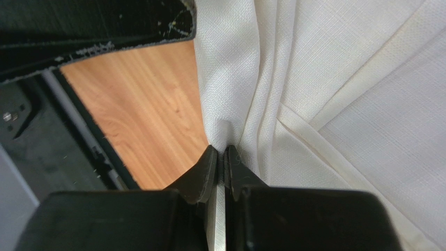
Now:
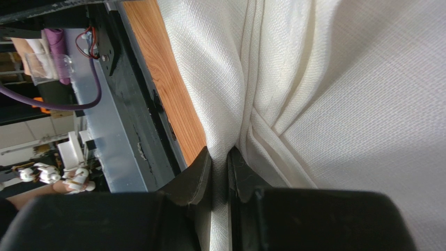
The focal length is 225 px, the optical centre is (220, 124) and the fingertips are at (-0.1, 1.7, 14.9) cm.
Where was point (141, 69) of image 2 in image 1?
[77, 125]
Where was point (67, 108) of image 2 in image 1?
out of view
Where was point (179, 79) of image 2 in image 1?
[157, 131]
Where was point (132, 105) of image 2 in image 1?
[60, 171]
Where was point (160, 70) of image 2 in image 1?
[120, 124]
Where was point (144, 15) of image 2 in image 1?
[94, 66]
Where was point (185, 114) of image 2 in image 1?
[164, 167]
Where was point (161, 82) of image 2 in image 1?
[121, 136]
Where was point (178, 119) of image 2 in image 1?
[151, 174]
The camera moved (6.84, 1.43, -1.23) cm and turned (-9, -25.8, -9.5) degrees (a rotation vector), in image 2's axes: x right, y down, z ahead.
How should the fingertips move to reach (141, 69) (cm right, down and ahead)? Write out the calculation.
Same point in image 1: (77, 125)
Lens distortion: small
With the camera's turn undone = (77, 125) rotated by (9, 25.8, 9.5) degrees = (197, 79)
Disparity in x = 197 - 141 = 56 px
Pixels from centre = 197 - 220 = -23 px
Depth = (focal length · move right - pixels from centre · move ahead) / disparity = (225 · 6.84 - (-23) · (-1.23)) / 56 = (1539 - 28.29) / 56 = 1510.71 / 56 = 27.0 cm
Right of the camera = (x - centre x) · depth / focal length = (141 - 220) · 27.0 / 225 = -9.5 cm
Down from the camera = (y - centre y) · depth / focal length = (69 - 124) · 27.0 / 225 = -6.6 cm
Offset = (right, down, depth) - fingertips = (-9.5, -6.6, 27.0) - (-0.1, 1.7, 14.9) = (-9.4, -8.3, 12.1) cm
Between the fingers? no
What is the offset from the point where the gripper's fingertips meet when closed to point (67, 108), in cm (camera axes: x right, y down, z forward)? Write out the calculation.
Same point in image 1: out of view, so can't triangulate
Depth by eye ≈ 26.7 cm
Right of the camera ≈ -18.3 cm
Down from the camera ≈ -2.0 cm
Offset = (right, down, depth) - fingertips = (-18.3, -2.0, 26.7) - (-0.1, 1.7, 14.9) = (-18.2, -3.7, 11.8) cm
Between the fingers? no
